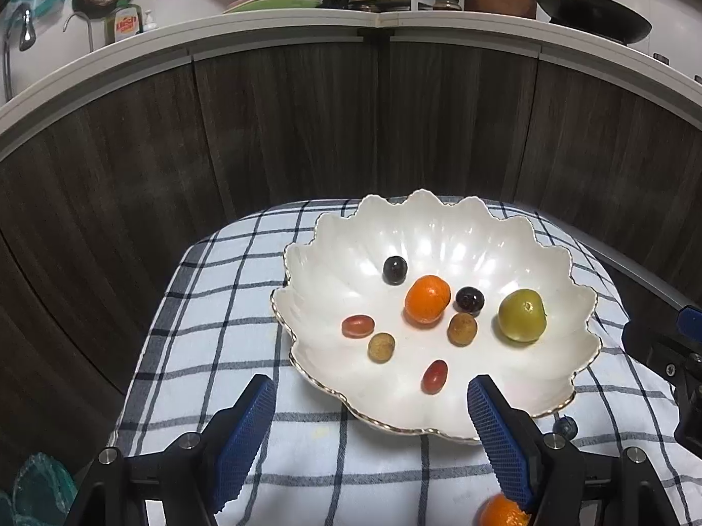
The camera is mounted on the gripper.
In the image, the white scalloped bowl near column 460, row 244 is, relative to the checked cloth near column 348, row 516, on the right.
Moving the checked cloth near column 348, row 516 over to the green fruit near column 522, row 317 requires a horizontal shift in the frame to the right.
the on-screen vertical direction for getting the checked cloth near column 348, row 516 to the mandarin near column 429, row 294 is up
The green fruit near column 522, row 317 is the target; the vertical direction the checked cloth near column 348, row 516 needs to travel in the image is up.
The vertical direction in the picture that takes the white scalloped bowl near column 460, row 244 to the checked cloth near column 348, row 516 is down.
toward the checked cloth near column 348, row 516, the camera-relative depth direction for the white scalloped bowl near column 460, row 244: closer
